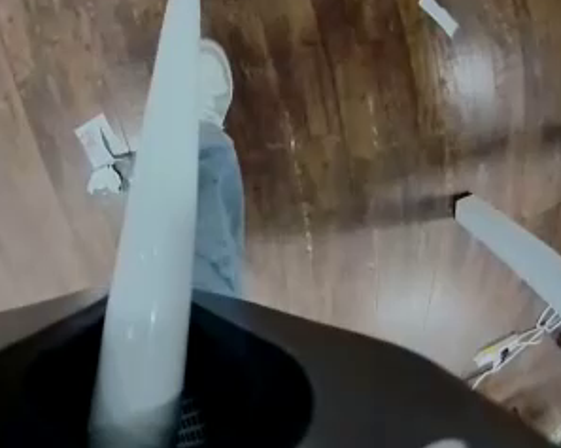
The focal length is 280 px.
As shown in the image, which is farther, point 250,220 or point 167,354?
point 250,220

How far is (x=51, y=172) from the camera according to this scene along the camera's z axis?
20.54 inches

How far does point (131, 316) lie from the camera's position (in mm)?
81

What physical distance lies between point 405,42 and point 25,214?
39.29 inches

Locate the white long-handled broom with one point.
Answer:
(170, 101)

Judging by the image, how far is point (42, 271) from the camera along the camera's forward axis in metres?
0.67

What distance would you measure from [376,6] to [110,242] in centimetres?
79.5

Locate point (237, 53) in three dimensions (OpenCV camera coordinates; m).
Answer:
(-0.061, -0.312, 0.474)

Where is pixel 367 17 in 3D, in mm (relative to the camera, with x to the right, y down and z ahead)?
(198, -367, 487)

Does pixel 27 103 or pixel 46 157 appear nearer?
pixel 27 103

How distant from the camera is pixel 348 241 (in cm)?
72.4

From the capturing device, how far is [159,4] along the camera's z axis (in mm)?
395

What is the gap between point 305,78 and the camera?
522 mm

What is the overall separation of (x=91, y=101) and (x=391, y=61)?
62.6cm

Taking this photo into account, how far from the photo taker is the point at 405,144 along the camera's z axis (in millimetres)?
627

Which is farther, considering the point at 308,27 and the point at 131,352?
the point at 308,27

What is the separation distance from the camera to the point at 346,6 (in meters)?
0.47

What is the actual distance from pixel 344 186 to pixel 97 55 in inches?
23.37
